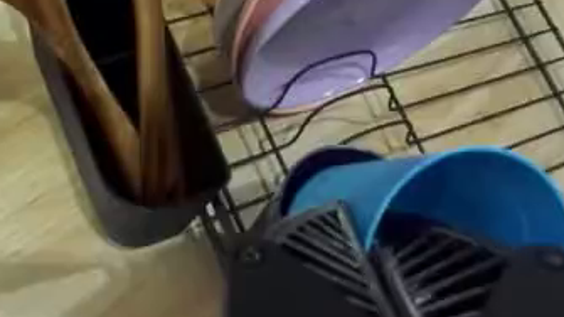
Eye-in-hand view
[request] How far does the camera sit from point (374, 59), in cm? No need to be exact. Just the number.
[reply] 44
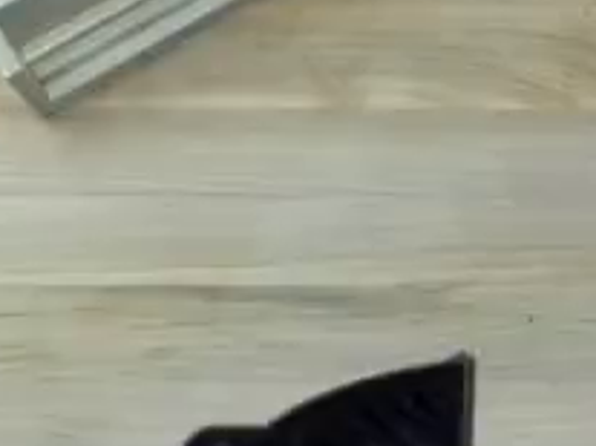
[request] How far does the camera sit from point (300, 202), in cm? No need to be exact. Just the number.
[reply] 52
